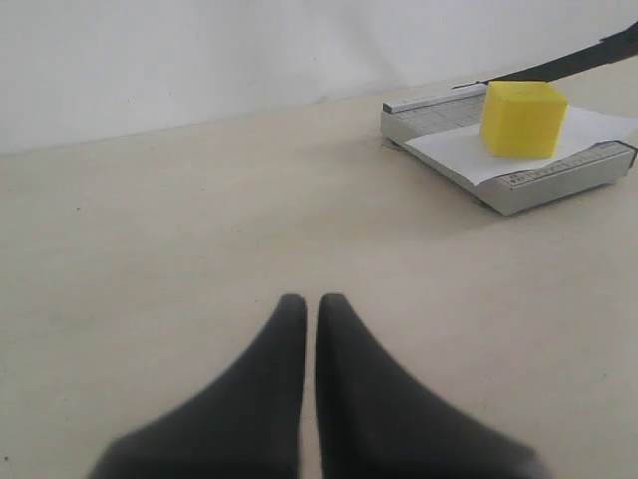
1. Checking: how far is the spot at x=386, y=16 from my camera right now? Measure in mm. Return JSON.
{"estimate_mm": 710}
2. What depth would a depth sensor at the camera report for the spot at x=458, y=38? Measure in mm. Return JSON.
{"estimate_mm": 785}
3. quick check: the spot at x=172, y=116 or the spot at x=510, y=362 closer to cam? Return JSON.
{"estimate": "spot at x=510, y=362"}
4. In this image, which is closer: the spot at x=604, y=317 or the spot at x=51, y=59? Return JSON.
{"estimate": "spot at x=604, y=317"}
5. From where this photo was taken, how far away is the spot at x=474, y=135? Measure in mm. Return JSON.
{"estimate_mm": 547}
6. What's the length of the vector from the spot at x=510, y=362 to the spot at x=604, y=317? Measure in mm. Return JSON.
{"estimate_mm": 95}
